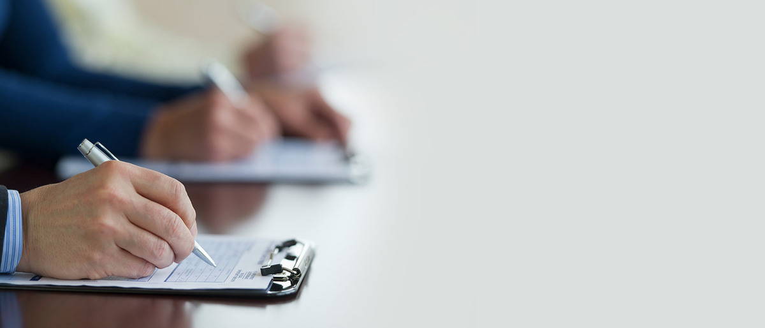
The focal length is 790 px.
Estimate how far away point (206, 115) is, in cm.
84.0
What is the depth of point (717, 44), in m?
0.688
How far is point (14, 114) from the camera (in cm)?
88.6
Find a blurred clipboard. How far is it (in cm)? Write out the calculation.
Pixel: (257, 166)
Edge pixels: (56, 168), (368, 164)
Apparent span = sqrt((368 - 56)**2 + (168 - 164)**2) = 312 px
Real span ~ 33.6 cm
Depth = focal length * real span / apparent span = 790 * 33.6 / 312 = 85.1 cm
